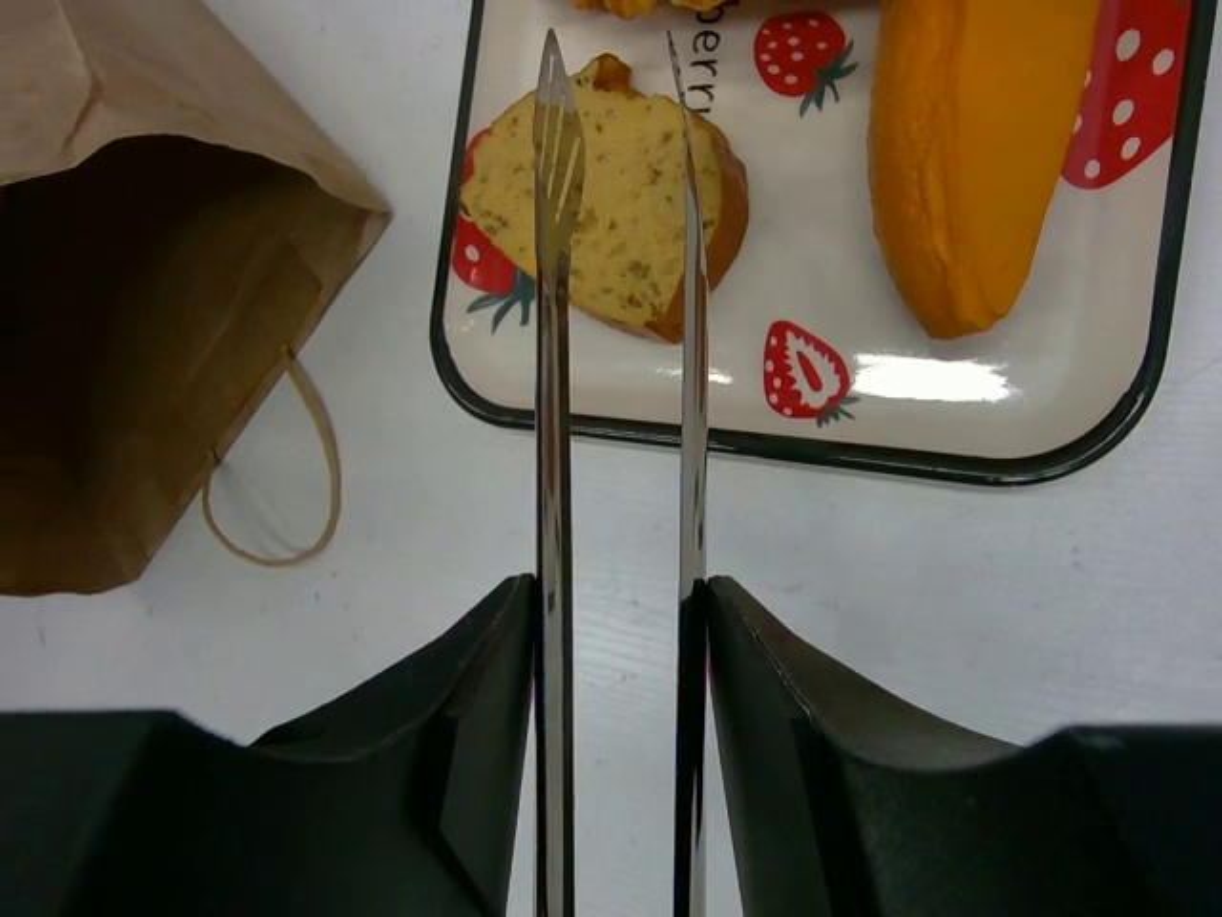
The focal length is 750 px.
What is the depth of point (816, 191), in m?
0.274
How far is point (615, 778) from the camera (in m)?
0.298
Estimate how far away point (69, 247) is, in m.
0.440
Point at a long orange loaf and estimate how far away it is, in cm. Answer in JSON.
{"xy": [974, 153], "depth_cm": 20.8}
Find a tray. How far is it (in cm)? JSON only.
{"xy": [821, 459], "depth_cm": 26.2}
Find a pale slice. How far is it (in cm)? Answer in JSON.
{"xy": [621, 226], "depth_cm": 27.8}
